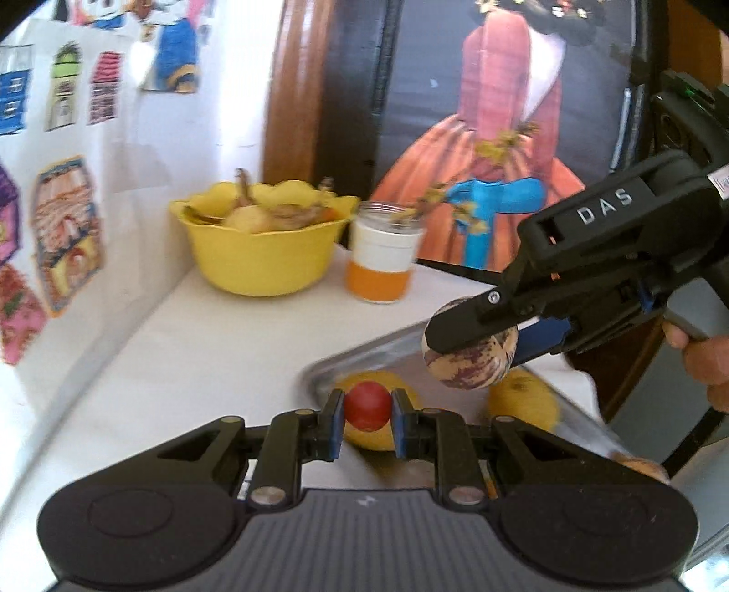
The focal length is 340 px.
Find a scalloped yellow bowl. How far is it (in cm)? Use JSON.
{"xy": [267, 264], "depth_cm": 32.1}
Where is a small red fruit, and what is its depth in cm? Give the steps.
Location: (368, 403)
Endpoints: (367, 380), (367, 431)
Apparent size = 431 - 380 = 51 px
Real size ≈ 2.2 cm
Distance from the camera = focal length · real size / apparent size = 340 · 2.2 / 51 = 14.7 cm
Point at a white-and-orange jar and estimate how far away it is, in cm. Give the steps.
Location: (386, 245)
Endpoints: (351, 243), (413, 262)
Apparent size = √((413 - 351)² + (262 - 243)²) = 65 px
Real size ≈ 7.3 cm
Distance from the camera = focal length · real size / apparent size = 340 · 7.3 / 65 = 38.2 cm
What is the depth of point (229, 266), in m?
0.320
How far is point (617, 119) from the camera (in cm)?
56.9
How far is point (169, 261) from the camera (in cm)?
34.5
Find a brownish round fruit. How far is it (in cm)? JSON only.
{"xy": [482, 364], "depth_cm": 14.9}
